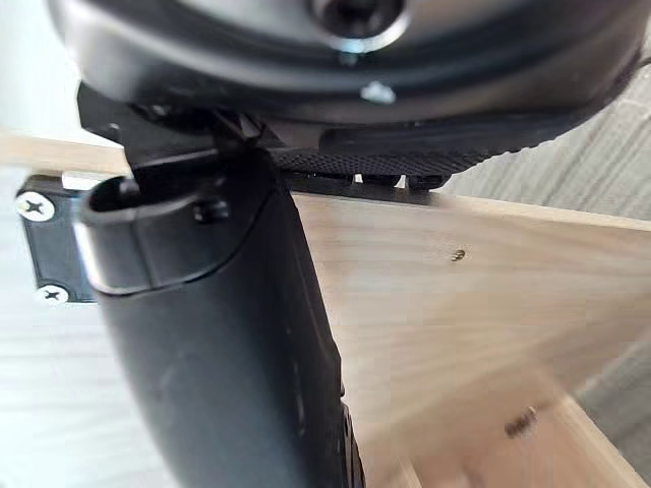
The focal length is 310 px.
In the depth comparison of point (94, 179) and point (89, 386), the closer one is point (94, 179).
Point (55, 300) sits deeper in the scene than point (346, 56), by 5cm.
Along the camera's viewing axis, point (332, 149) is 7cm out.
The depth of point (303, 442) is 6cm.
